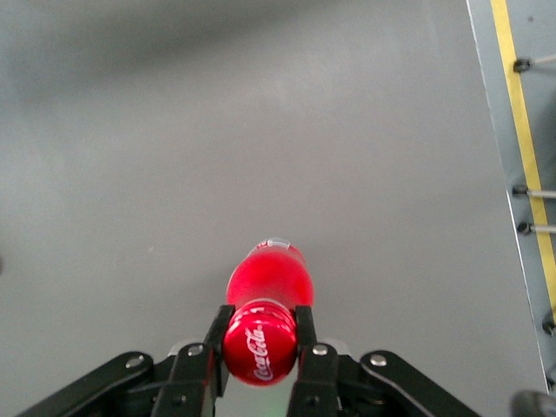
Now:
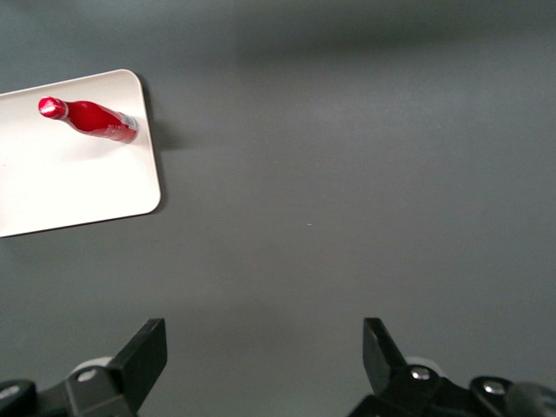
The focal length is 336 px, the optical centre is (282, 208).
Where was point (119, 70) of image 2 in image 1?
out of view
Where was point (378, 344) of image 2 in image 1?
on the gripper
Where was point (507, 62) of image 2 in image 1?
[288, 46]
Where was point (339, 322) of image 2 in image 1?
[205, 330]
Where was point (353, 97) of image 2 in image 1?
[149, 116]
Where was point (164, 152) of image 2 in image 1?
out of view
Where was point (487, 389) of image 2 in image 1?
on the gripper
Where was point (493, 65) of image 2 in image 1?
[275, 52]
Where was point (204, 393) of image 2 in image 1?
out of view
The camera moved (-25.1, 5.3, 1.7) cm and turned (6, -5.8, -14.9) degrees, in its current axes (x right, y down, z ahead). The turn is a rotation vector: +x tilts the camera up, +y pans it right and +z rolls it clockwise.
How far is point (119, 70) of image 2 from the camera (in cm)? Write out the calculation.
Same point in image 1: out of view, so can't triangulate
Depth by eye: about 61.0 cm
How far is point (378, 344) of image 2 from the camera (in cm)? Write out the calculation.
Same point in image 1: it moves with the camera, so can't triangulate
Depth by eye: about 11.3 cm
